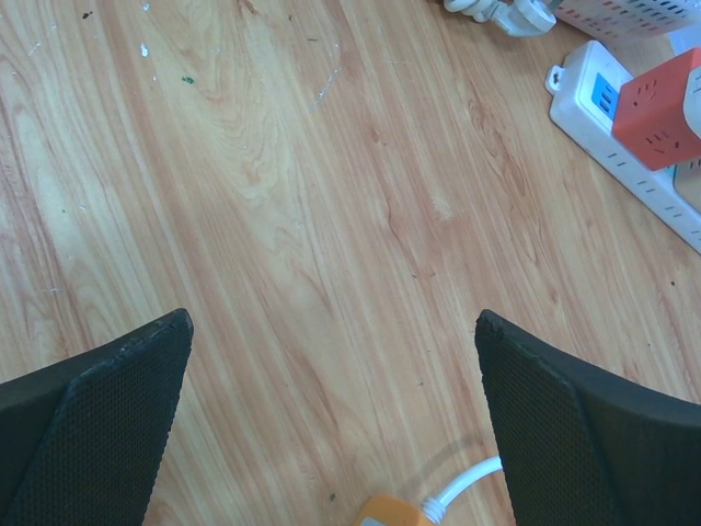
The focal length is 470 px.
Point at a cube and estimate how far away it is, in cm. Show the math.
Location: (653, 132)
Opposite edges: (661, 65), (661, 168)
Apparent span = 168 - 65 = 103 px
Actual span ≈ 8.1 cm
Depth = focal length * actual span / apparent span = 470 * 8.1 / 103 = 37.0 cm
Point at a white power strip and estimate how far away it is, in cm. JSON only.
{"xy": [585, 82], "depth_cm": 37.8}
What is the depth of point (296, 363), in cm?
25.1
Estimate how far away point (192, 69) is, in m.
0.26
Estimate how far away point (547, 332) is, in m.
0.35
